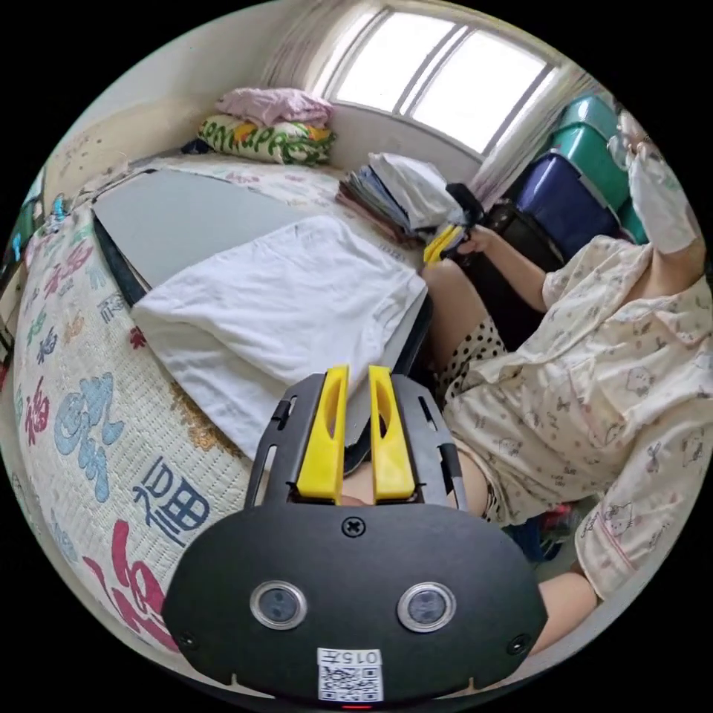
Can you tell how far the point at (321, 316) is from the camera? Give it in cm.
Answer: approx. 38.2cm
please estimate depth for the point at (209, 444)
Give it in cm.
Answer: approx. 22.6cm
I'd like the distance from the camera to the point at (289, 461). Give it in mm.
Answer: approx. 68mm
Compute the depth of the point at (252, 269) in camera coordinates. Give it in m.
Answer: approx. 0.353m
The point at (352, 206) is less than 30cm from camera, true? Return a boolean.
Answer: false
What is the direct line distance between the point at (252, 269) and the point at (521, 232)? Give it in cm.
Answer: approx. 115.2cm
